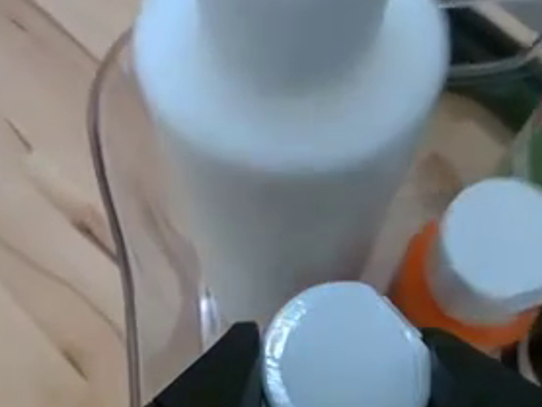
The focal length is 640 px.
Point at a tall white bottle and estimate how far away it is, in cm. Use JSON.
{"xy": [293, 28], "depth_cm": 7.9}
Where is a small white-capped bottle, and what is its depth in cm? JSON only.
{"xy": [346, 355], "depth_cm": 9.6}
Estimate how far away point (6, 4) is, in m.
0.27
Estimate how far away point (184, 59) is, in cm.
9.3
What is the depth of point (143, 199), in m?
0.24
